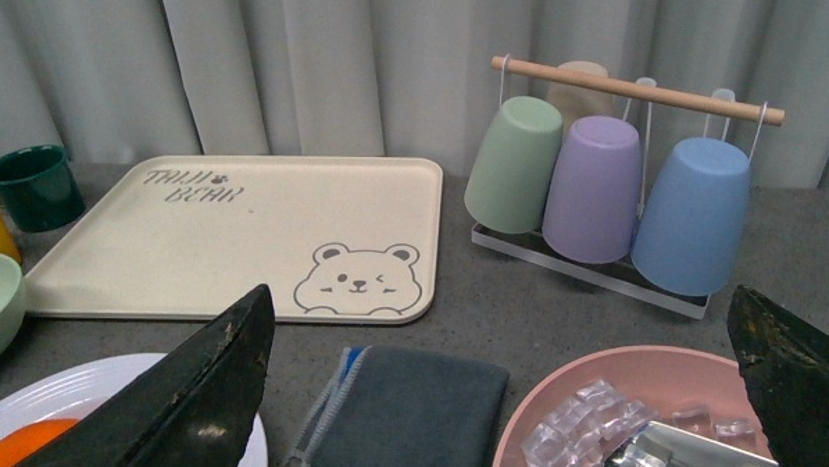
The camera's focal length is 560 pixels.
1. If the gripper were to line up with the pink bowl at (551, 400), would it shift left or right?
Right, I think.
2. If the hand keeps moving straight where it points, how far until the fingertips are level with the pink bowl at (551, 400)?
Approximately 12.8 cm.
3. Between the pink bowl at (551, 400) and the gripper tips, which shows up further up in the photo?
In the photo, the gripper tips appear further up.
